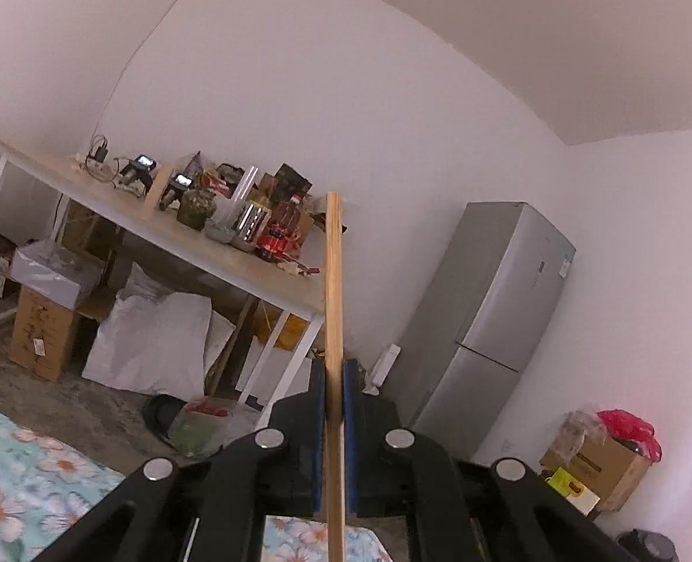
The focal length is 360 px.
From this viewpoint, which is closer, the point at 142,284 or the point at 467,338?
the point at 142,284

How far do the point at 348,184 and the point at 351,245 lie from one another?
378mm

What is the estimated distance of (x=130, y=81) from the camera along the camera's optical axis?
1.74 metres

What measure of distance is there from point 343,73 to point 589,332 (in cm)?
224.7

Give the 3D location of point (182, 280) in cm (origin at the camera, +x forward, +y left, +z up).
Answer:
(158.3, 77.8, 0.2)

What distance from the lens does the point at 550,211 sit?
254.1cm

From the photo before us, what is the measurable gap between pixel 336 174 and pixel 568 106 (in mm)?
1943

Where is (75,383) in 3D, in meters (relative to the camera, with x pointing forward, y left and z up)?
(0.997, 0.990, -0.379)

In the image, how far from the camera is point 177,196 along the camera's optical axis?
3.877 ft

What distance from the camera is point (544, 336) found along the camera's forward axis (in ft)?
6.87

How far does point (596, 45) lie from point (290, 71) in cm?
200.4

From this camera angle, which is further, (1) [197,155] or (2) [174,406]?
(1) [197,155]

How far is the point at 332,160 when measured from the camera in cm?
212.2

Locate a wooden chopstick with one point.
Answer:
(334, 285)

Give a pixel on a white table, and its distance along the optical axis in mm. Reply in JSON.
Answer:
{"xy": [193, 256], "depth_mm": 831}

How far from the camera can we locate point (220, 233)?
3.587 ft

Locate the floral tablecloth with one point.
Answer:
(1, 500)

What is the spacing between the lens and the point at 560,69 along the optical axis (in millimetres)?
1854

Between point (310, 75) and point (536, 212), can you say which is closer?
point (536, 212)

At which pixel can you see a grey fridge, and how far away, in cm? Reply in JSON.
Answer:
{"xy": [490, 320], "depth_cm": 186.6}

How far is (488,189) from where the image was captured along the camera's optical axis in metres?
2.43
